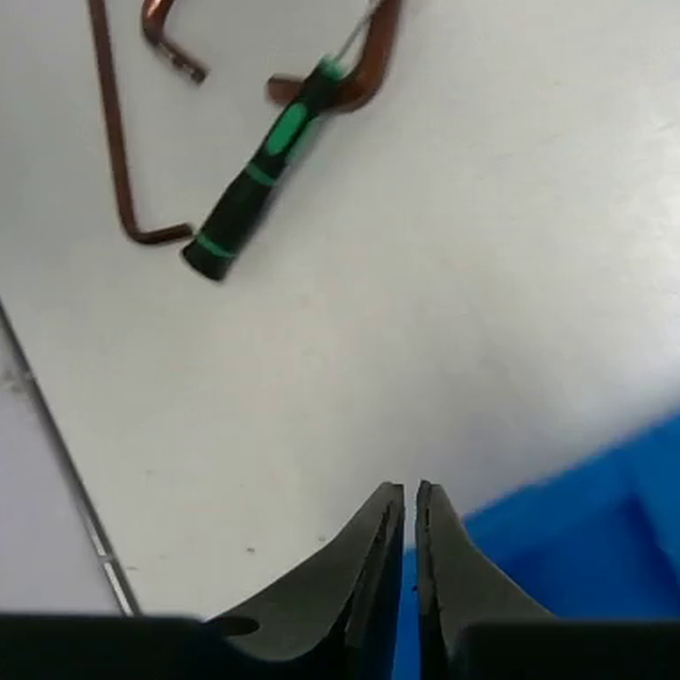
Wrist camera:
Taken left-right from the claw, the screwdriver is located 3.5 inches left.
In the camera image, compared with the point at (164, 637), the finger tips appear higher.
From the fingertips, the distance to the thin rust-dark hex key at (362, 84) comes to 7.6 inches.
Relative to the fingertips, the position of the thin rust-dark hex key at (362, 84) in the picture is higher.
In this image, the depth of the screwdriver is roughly 11.2 inches.
